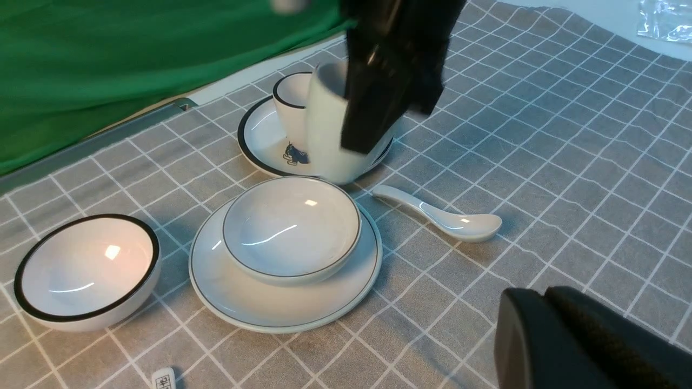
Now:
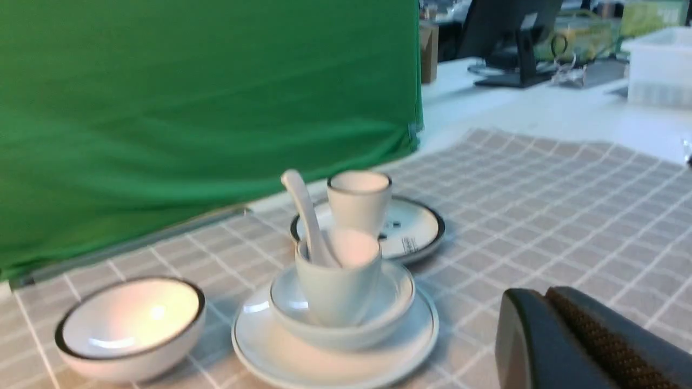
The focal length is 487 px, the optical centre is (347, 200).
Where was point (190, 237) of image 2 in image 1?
[131, 141]
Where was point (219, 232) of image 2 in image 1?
[162, 133]
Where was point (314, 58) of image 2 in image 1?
out of view
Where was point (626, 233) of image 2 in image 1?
[565, 133]
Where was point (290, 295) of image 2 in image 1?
[243, 230]
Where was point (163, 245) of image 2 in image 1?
[104, 151]
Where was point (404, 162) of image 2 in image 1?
hidden
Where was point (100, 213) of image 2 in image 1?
[28, 123]
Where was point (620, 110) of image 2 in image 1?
out of view
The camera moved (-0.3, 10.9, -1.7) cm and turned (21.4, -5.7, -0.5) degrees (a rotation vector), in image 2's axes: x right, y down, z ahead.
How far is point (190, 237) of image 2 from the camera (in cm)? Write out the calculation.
In image 1: (131, 141)
Lens distortion: small
Without the rotation = (131, 141) rotated by (-21.4, 5.7, 0.5) degrees = (182, 323)
Shift in y = 323 - 237 = 86 px
Pixels from centre = 323 - 200 = 123 px
Depth = (focal length * move down - pixels from centre * move ahead) / shift = (487 * 10.9 - 123 * (-1.7)) / 86 = (5308.3 - (-209.1)) / 86 = 5517.4 / 86 = 64.2 cm
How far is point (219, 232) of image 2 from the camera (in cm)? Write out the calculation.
In image 1: (162, 133)
Lens distortion: small
Without the rotation = (162, 133) rotated by (-21.4, 5.7, 0.5) degrees = (213, 315)
Shift in y = 315 - 232 = 83 px
Pixels from centre = 315 - 200 = 115 px
Depth = (focal length * move down - pixels from centre * move ahead) / shift = (487 * 10.9 - 115 * (-1.7)) / 83 = (5308.3 - (-195.5)) / 83 = 5503.8 / 83 = 66.3 cm
